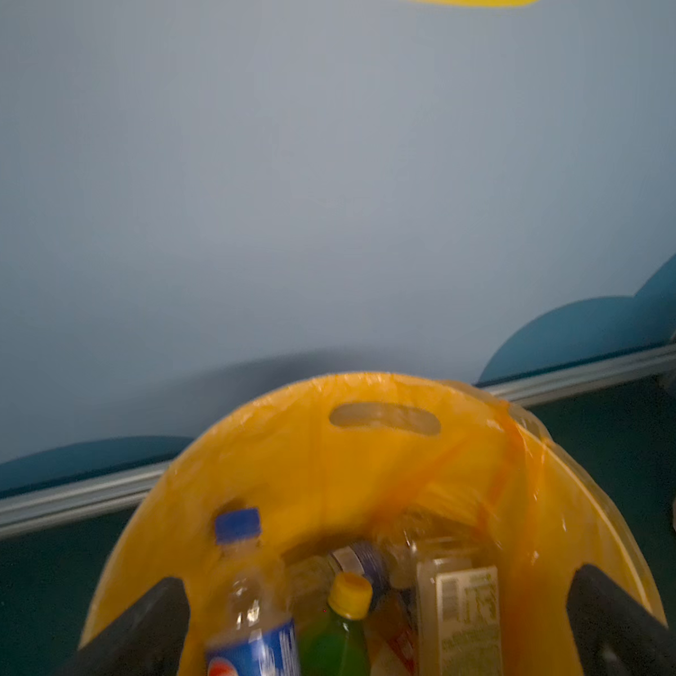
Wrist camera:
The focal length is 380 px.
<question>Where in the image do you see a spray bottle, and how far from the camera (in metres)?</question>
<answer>No spray bottle in view.</answer>
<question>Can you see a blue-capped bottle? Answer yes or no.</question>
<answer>Yes.</answer>
